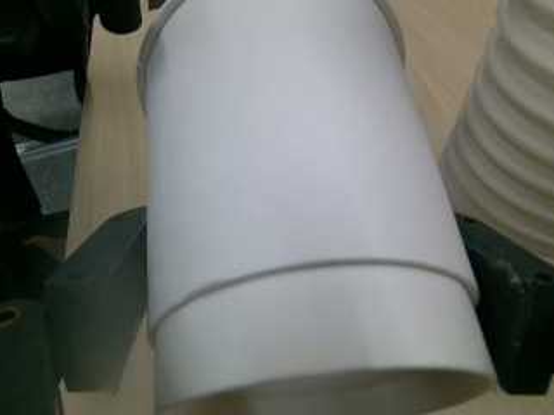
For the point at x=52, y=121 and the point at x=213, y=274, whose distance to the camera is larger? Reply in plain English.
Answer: The farther one is the point at x=52, y=121.
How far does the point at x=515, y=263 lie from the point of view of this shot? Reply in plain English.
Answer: The camera is 2.5 inches from the point at x=515, y=263.
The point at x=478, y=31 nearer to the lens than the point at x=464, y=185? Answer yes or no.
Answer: No.
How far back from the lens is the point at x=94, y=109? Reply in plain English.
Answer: It's roughly 11.8 inches from the lens.
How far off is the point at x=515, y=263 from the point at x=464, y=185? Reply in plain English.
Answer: Around 4.2 inches.
